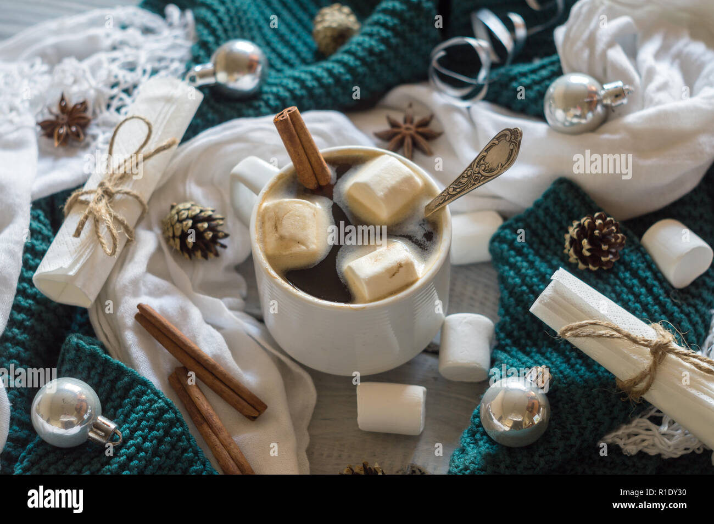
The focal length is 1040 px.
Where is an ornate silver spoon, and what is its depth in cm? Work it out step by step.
Location: (481, 168)
Edges: (425, 215), (523, 133)
Size in the image = √((523 − 425)² + (215 − 133)²) = 128 px
True size ≈ 5.7 cm
Depth = focal length × true size / size in the image = 1040 × 5.7 / 128 = 46.3 cm
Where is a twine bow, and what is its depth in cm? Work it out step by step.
Location: (113, 190)
Edges: (77, 237), (149, 122)
Size in the image = √((149 − 77)² + (237 − 122)²) = 136 px
True size ≈ 6.7 cm
Depth = focal length × true size / size in the image = 1040 × 6.7 / 136 = 51.2 cm
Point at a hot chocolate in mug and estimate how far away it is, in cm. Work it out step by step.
Location: (344, 321)
Edges: (230, 191), (413, 356)
Size in the image = √((413 − 230)² + (356 − 191)²) = 246 px
True size ≈ 11.3 cm
Depth = focal length × true size / size in the image = 1040 × 11.3 / 246 = 47.8 cm
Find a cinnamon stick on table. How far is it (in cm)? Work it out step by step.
Location: (200, 364)
Edges: (137, 306), (260, 413)
Size in the image = √((260 − 137)² + (413 − 306)²) = 163 px
True size ≈ 7.9 cm
Depth = focal length × true size / size in the image = 1040 × 7.9 / 163 = 50.4 cm
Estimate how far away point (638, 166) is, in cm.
52.2
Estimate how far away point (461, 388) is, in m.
0.522
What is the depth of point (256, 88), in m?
0.572
